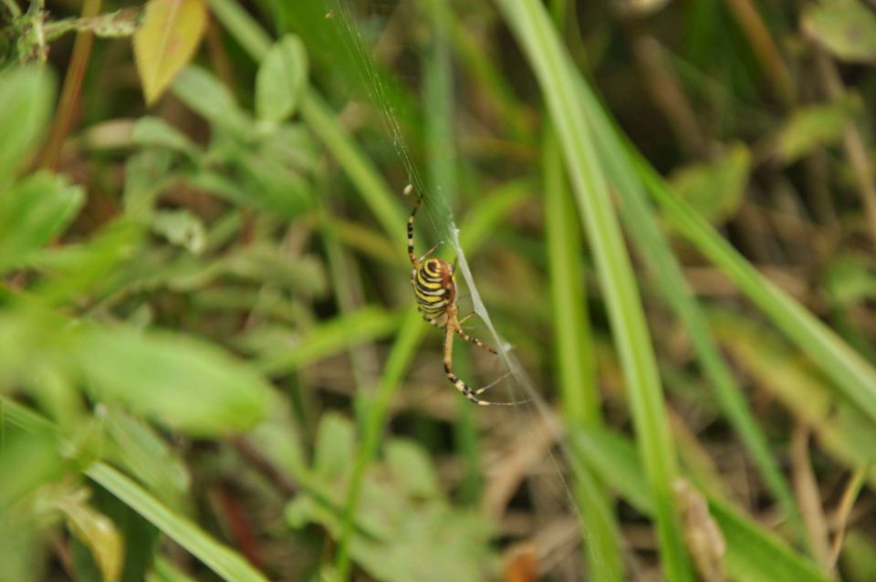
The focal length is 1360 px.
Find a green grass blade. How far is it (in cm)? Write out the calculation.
Position in the image: (684, 298)
Opposite edges: (582, 79), (801, 532)
Size in the image = √((801 - 582)² + (532 - 79)²) = 503 px
Real size ≈ 11.2 cm
Depth = focal length × real size / size in the image = 1360 × 11.2 / 503 = 30.3 cm
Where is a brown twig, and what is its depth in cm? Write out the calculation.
Position in the image: (809, 497)
Opposite edges: (797, 426), (826, 572)
Size in the image = √((826 - 797)² + (572 - 426)²) = 149 px
Real size ≈ 3.5 cm
Depth = focal length × real size / size in the image = 1360 × 3.5 / 149 = 31.9 cm
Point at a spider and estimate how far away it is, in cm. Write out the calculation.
Position in the image: (443, 306)
Opposite edges: (404, 190), (481, 405)
Size in the image = √((481 - 404)² + (405 - 190)²) = 228 px
Real size ≈ 4.3 cm
Depth = focal length × real size / size in the image = 1360 × 4.3 / 228 = 25.6 cm
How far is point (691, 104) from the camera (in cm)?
38.2
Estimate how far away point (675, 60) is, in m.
0.379
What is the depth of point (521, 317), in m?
0.370
